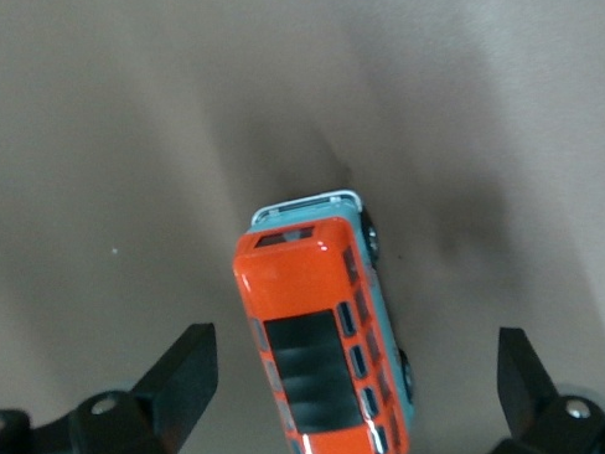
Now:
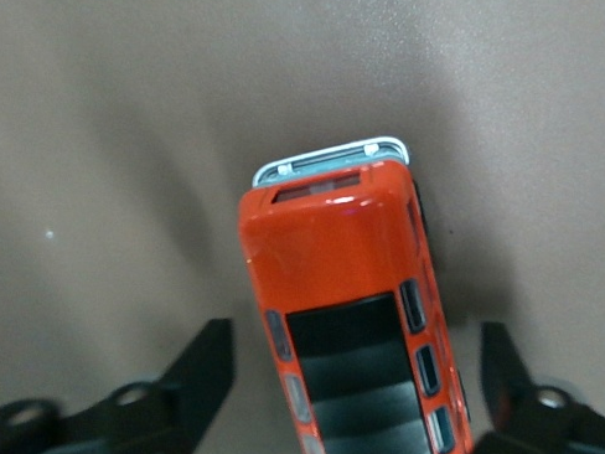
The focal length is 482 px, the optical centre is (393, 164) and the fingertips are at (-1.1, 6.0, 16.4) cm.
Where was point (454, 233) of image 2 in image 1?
[402, 258]
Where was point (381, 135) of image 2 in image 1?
[344, 189]
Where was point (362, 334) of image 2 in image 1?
[313, 336]
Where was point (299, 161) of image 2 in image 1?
[284, 206]
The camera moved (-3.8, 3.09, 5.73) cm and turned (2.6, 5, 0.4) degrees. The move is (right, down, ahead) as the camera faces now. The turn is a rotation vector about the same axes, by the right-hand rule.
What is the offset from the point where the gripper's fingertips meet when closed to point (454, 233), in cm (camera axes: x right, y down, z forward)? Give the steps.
Match in image 1: (402, 258)
Lens distortion: small
With the camera's turn undone = (402, 258) rotated by (-2.6, -5, -0.4) degrees = (360, 281)
Parallax in x = 360 - 454 = -94 px
Pixels from centre = 360 - 393 = -33 px
Depth = (focal length × move right - pixels from centre × move ahead) / parallax = (482 × (-3.8) - (-33) × 5.73) / (-94) = (-1831.6 - (-189.09)) / (-94) = -1642.51 / (-94) = 17.5 cm
Right of the camera = (x - centre x) × depth / focal length = (454 - 393) × 17.5 / 482 = 2.2 cm
Down from the camera = (y - centre y) × depth / focal length = (233 - 164) × 17.5 / 482 = 2.5 cm
From the fingertips = (right, down, depth) - fingertips = (2.2, 2.5, 17.5) - (-1.1, 6.0, 16.4) = (3.3, -3.5, 1.1) cm
If I closed now, would that point be between the fingertips? no
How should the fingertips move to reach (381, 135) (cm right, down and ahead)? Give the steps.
Match in image 1: (344, 189)
Lens distortion: small
With the camera's turn undone = (344, 189) rotated by (-2.6, -5, -0.4) degrees = (301, 212)
Parallax in x = 301 - 381 = -80 px
Pixels from centre = 301 - 393 = -92 px
Depth = (focal length × move right - pixels from centre × move ahead) / parallax = (482 × (-3.8) - (-92) × 5.73) / (-80) = (-1831.6 - (-527.16)) / (-80) = -1304.44 / (-80) = 16.3 cm
Right of the camera = (x - centre x) × depth / focal length = (381 - 393) × 16.3 / 482 = -0.4 cm
Down from the camera = (y - centre y) × depth / focal length = (135 - 164) × 16.3 / 482 = -1.0 cm
From the fingertips = (right, down, depth) - fingertips = (-0.4, -1.0, 16.3) - (-1.1, 6.0, 16.4) = (0.7, -7.0, -0.1) cm
If I closed now, would that point be between the fingertips? no
